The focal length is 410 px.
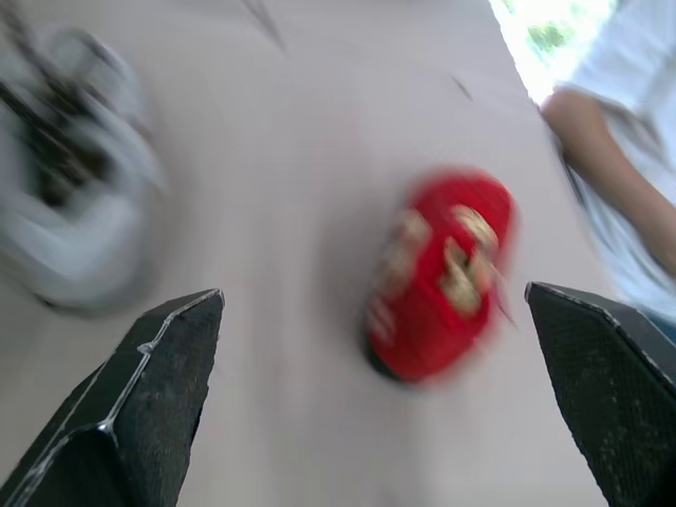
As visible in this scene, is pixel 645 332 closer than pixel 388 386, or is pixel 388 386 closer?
pixel 645 332

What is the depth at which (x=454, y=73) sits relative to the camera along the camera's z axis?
393mm

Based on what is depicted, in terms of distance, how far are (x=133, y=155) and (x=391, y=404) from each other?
163mm

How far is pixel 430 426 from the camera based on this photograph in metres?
0.203

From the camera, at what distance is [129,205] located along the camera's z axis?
0.160 meters

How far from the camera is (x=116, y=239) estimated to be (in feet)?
0.528

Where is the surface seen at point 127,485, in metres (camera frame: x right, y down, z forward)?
(-0.031, 0.033, 0.059)

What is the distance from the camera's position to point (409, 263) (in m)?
0.193

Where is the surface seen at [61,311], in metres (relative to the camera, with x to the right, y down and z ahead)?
(-0.118, 0.023, 0.175)

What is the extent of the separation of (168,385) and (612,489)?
7.9 cm

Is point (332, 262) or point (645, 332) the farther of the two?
point (332, 262)

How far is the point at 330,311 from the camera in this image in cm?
22.1

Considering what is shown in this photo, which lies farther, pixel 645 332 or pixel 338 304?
pixel 338 304

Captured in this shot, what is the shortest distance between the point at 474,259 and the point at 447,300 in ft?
0.081

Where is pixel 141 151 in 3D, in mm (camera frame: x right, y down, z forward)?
(-83, -44, 173)

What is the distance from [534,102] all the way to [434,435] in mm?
364

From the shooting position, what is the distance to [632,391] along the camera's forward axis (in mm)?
65

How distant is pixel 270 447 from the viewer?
0.176 metres

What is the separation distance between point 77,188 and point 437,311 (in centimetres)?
15.3

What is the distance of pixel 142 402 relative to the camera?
6.3cm

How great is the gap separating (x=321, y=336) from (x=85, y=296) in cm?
10.8
